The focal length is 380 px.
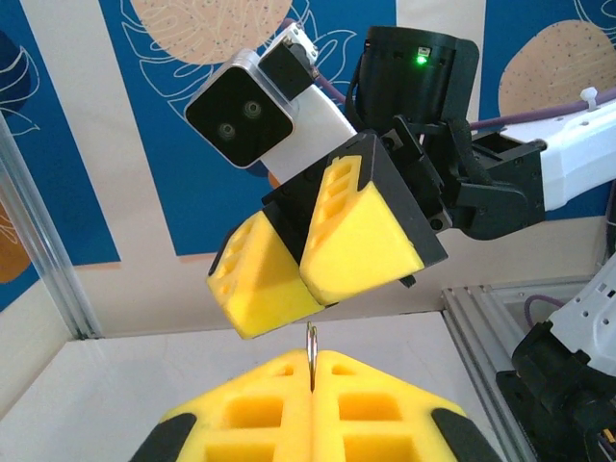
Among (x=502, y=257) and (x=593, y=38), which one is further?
(x=502, y=257)

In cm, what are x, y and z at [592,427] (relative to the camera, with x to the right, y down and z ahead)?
(27.0, 18.8, 35.7)

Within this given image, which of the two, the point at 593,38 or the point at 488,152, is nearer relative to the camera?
the point at 488,152

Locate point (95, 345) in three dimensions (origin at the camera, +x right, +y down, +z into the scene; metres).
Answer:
(-0.399, 0.215, 0.703)

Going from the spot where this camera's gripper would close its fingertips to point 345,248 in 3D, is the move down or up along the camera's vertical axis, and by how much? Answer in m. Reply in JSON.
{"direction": "up", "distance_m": 0.029}

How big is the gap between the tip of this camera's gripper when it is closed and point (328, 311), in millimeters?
666

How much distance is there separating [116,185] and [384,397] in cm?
68.5

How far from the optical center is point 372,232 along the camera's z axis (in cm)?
12.0

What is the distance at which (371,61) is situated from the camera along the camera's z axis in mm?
227

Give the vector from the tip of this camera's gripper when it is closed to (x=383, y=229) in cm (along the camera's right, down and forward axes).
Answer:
(2.2, -3.5, 2.7)

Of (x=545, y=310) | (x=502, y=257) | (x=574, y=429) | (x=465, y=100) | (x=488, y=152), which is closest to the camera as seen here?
(x=465, y=100)

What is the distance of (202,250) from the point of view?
70.4 cm

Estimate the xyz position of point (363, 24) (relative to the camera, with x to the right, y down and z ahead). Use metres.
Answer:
(0.078, -0.293, 0.535)

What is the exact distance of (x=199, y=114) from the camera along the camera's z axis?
0.581 ft

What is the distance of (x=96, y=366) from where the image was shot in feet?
2.13

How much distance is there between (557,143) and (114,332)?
84.1 centimetres

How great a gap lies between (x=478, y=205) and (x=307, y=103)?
13.0 centimetres

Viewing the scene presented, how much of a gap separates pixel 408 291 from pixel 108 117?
1.992 feet

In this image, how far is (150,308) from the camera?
76.6 cm

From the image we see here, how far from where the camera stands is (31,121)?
0.61 metres

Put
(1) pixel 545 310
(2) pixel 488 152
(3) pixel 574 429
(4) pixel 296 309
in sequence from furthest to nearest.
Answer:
1. (1) pixel 545 310
2. (3) pixel 574 429
3. (2) pixel 488 152
4. (4) pixel 296 309

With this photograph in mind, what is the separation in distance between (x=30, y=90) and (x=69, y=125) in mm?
71

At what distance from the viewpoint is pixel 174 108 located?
0.59m

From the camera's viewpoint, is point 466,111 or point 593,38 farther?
point 593,38

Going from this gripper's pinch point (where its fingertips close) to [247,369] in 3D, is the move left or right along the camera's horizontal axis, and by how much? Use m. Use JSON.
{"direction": "left", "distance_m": 0.099}

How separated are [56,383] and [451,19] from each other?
2.746 feet

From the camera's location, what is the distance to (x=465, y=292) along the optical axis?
0.71 metres
